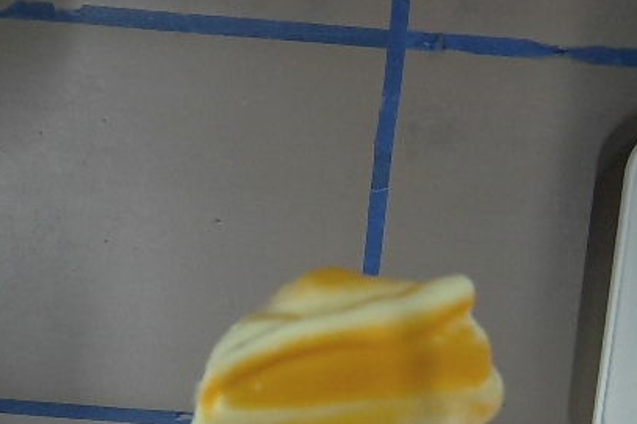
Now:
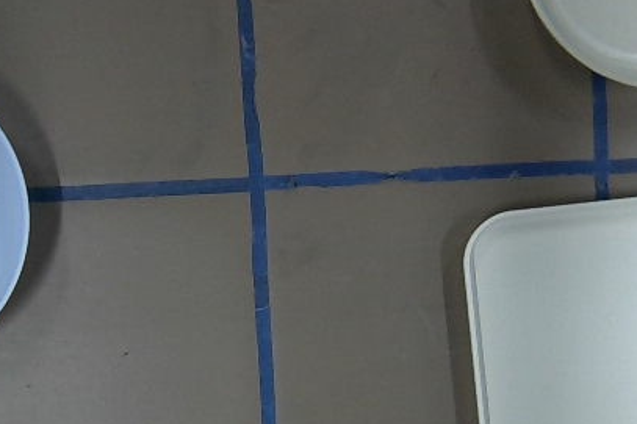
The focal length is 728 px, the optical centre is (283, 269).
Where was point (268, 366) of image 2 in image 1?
[375, 257]
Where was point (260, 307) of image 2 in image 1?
[377, 188]
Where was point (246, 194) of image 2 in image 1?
[383, 51]
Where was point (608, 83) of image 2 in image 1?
out of view
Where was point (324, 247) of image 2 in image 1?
[464, 128]
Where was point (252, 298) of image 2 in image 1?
[370, 176]
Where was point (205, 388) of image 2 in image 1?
[301, 271]
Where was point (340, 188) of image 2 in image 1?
[496, 58]
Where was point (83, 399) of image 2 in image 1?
[164, 264]
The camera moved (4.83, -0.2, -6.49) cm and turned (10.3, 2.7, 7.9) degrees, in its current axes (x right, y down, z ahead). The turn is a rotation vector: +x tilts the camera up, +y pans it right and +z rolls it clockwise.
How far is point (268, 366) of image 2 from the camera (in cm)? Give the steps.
In image 1: (375, 257)
Lens distortion: small
Corrected for the turn = (375, 257) rotated by (-10.3, -2.7, -7.9) degrees = (348, 378)
Disparity in x = 348 − 268 = 80 px
Pixels from centre = 348 − 283 = 65 px
Depth = (focal length × move right − pixels from centre × move ahead) ÷ disparity = (728 × 4.83 − 65 × (-6.49)) ÷ 80 = (3516.24 − (-421.85)) ÷ 80 = 3938.09 ÷ 80 = 49.2 cm
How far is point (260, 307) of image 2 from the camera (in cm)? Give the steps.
In image 1: (377, 188)
Lens distortion: small
Corrected for the turn = (377, 188) rotated by (-10.3, -2.7, -7.9) degrees = (339, 309)
Disparity in x = 339 − 260 = 79 px
Pixels from centre = 339 − 283 = 56 px
Depth = (focal length × move right − pixels from centre × move ahead) ÷ disparity = (728 × 4.83 − 56 × (-6.49)) ÷ 79 = (3516.24 − (-363.44)) ÷ 79 = 3879.68 ÷ 79 = 49.1 cm
